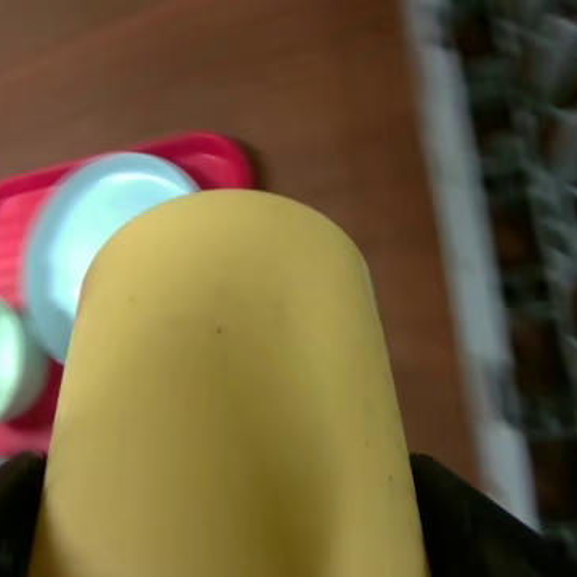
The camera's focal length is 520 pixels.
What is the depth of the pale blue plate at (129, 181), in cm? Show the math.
Actual size ≈ 17.6 cm
Edge pixels: (27, 316), (151, 156)
Size in the image = sqrt((151 - 27)^2 + (316 - 156)^2) = 202 px
Distance = focal length * actual size / size in the image = 520 * 17.6 / 202 = 45.3 cm
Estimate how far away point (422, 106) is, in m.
0.37
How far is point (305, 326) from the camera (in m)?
0.09
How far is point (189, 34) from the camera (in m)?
0.47
